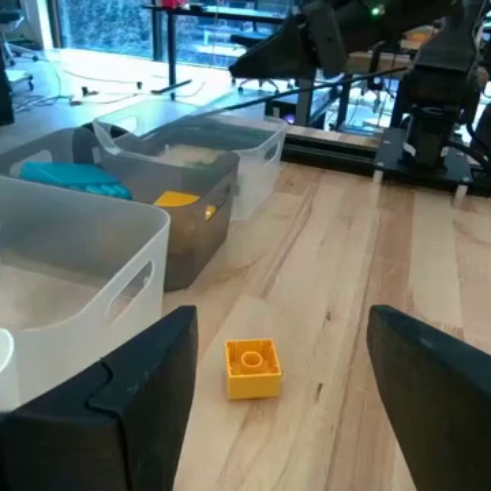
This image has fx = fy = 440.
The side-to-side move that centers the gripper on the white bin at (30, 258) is 19.8 cm left.
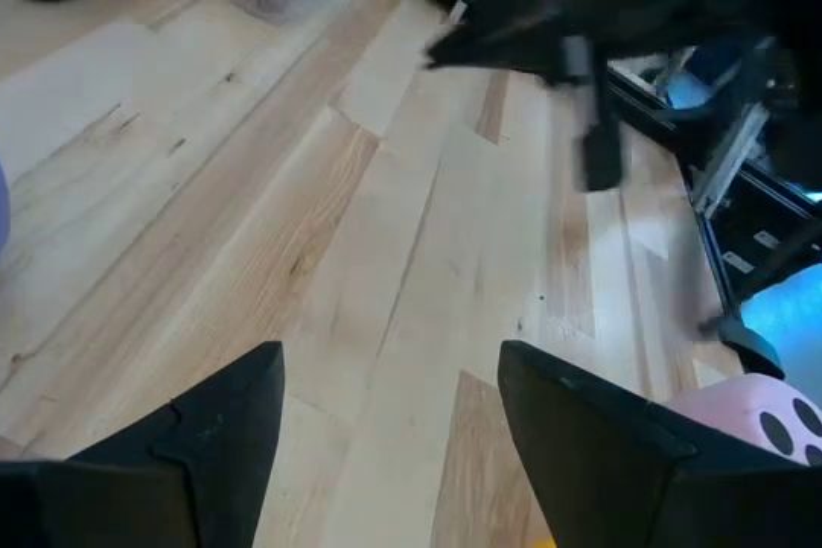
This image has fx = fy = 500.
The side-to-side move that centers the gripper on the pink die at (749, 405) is 14.8 cm right.
